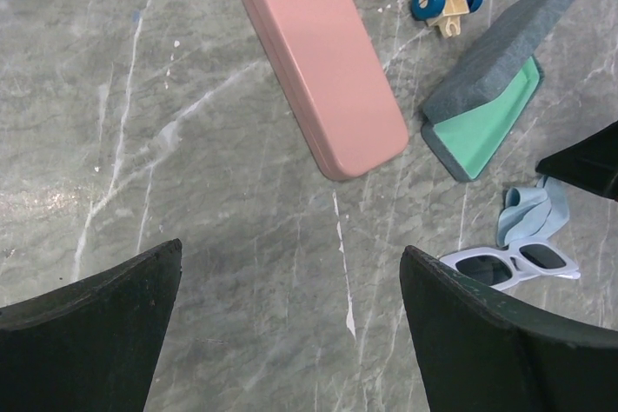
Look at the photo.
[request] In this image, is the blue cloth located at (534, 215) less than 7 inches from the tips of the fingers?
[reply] No
